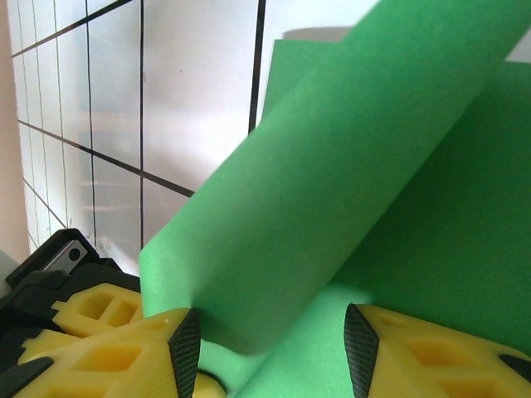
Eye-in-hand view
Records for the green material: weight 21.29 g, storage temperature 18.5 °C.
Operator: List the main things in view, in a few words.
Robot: green sheet, yellow and black gripper fingers, white surface with dark grid lines
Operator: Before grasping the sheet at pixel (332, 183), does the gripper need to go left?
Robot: No.
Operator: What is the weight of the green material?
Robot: The green material weighs 21.29 g.
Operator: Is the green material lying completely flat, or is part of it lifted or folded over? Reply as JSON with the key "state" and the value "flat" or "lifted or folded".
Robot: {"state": "lifted or folded"}
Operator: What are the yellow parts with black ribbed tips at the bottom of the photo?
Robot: Gripper fingers
